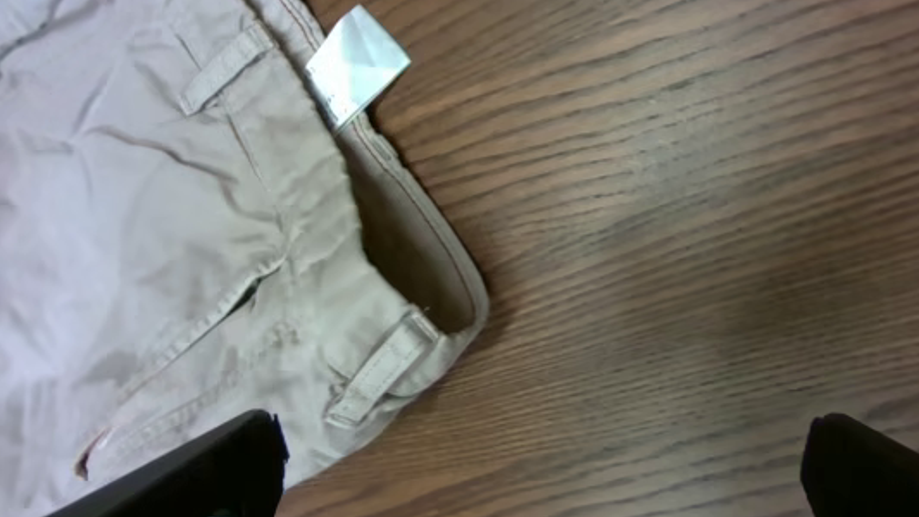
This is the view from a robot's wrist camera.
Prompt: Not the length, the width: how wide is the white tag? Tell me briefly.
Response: The physical width of the white tag comes out to 1.6 inches.

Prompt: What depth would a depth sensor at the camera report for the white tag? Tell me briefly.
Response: The white tag is at a depth of 9.7 inches.

